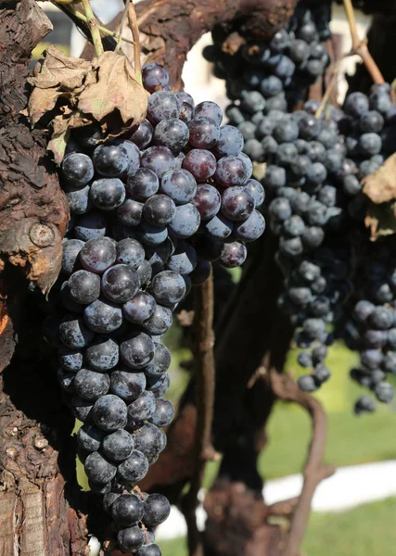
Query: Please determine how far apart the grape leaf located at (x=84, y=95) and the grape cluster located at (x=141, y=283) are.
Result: 7.9 cm
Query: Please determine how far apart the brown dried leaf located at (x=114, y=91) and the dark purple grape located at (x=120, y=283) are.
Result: 7.7 cm
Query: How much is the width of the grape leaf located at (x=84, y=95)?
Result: 4.7 cm
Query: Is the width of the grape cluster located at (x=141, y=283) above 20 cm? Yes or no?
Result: no
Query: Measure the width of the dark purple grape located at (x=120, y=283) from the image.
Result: 1.5 cm
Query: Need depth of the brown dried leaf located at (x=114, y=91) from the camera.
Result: 44.5 cm
